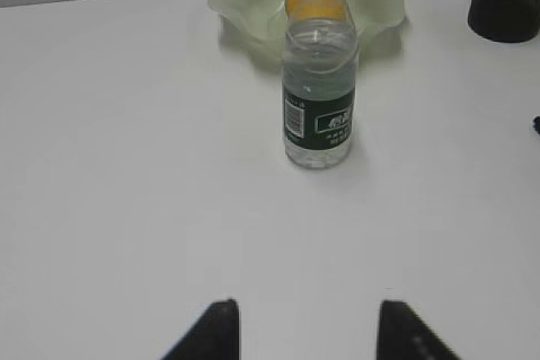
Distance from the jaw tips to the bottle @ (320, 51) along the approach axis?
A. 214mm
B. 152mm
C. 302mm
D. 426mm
C
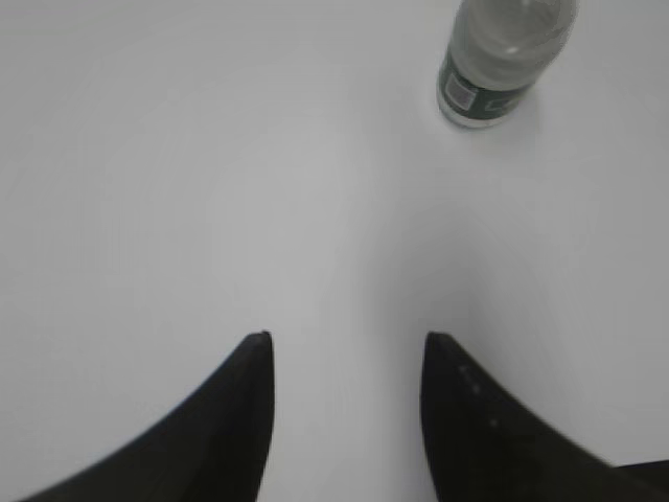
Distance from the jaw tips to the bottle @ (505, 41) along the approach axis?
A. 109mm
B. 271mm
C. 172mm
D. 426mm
C
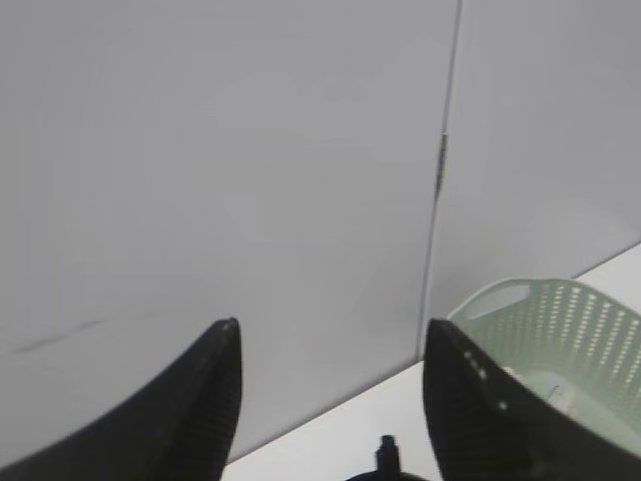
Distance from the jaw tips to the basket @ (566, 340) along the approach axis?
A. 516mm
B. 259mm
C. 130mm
B
